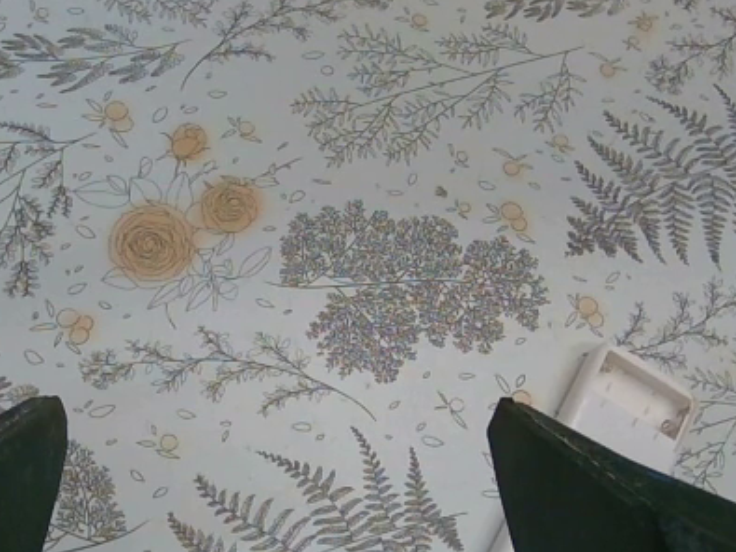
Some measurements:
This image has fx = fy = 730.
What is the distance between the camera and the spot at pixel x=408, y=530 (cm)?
It's roughly 31.5 cm from the lens.
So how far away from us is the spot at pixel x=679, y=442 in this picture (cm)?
Depth: 34.3 cm.
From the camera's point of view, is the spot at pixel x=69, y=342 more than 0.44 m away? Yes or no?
No.
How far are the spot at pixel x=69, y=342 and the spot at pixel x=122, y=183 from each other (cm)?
~8.0 cm
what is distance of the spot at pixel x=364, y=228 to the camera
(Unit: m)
The spot at pixel x=364, y=228 sits about 0.360 m away.
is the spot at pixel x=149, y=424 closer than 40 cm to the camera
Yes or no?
Yes.
